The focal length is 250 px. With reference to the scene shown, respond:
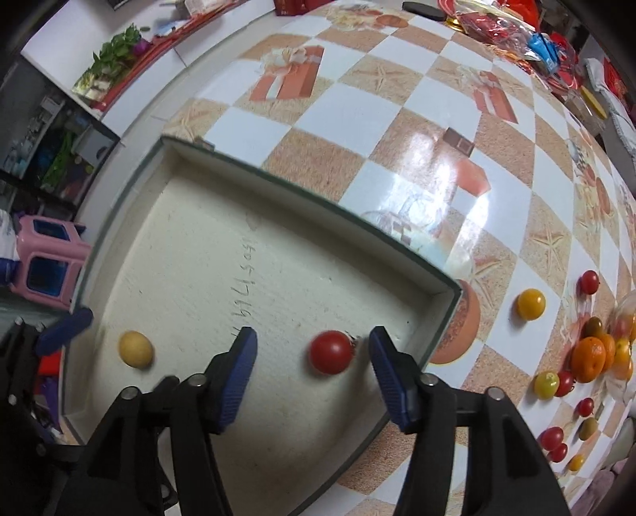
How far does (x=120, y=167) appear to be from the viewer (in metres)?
0.902

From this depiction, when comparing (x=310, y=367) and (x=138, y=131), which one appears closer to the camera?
(x=310, y=367)

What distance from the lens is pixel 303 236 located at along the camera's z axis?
139 millimetres

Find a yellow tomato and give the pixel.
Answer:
(532, 304)

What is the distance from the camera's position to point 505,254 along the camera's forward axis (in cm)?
12.7

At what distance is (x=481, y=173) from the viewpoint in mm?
138

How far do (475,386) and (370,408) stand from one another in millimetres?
71

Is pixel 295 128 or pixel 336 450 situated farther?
pixel 295 128

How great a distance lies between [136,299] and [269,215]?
0.388 ft

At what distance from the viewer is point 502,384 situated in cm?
11.4

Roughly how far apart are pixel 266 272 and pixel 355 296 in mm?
52

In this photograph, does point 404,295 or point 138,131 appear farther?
point 138,131

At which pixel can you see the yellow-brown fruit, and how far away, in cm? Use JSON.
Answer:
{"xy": [136, 349], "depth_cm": 11.9}

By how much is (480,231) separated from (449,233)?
2.6 cm

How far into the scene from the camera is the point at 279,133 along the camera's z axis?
0.159 m

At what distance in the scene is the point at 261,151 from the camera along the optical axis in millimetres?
158

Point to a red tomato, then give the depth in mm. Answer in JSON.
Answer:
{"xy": [330, 352], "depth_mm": 112}

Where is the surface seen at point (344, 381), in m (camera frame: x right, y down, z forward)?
(0.018, 0.062, 0.126)

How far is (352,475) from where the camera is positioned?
117 mm

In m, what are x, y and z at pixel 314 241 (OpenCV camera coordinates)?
(0.001, -0.017, 0.138)
